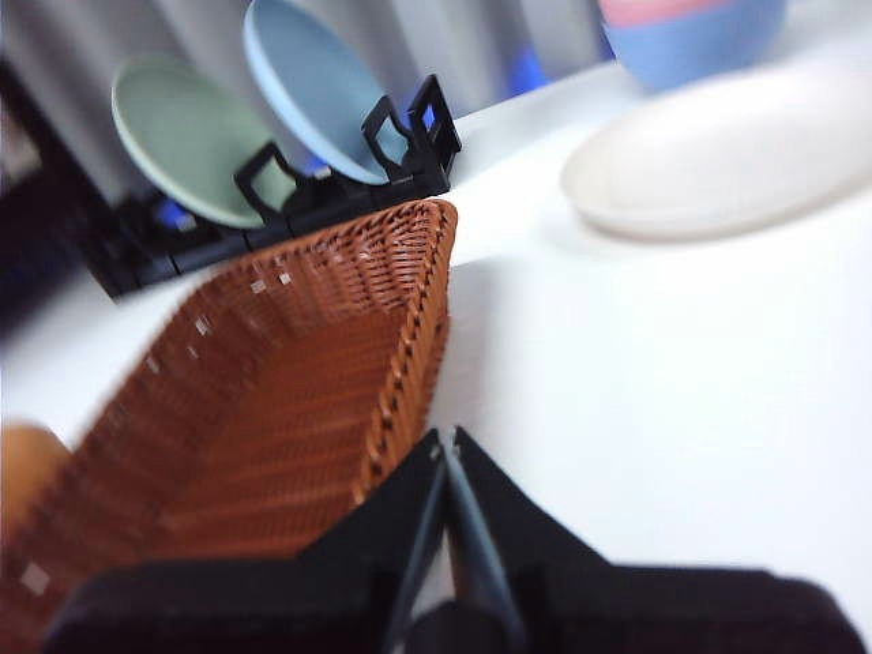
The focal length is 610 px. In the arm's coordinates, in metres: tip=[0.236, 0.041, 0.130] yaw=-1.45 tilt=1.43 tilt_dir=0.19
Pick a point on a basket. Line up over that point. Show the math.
Basket: pixel (286, 369)
Spot straight below the gripper: below the image
Gap right in the image ≈ -0.158 m
Gap up in the image ≈ 0.244 m
Image right, in the arm's axes = (cos(yaw), sin(yaw)) = (cos(-1.45), sin(-1.45)) = (0.121, -0.993)
Image up, in the arm's axes = (-sin(yaw), cos(yaw)) = (0.993, 0.121)
Move = gap right · image right + gap up · image up = -0.158 · (0.121, -0.993) + 0.244 · (0.993, 0.121) = (0.223, 0.186) m
Target = tip + move = (0.236, 0.041) + (0.223, 0.186) = (0.459, 0.227) m
Distance to move = √(0.223² + 0.186²) = 0.290 m
Lined up before moving (within 0.02 m)? 0.290 ≥ 0.02, so no
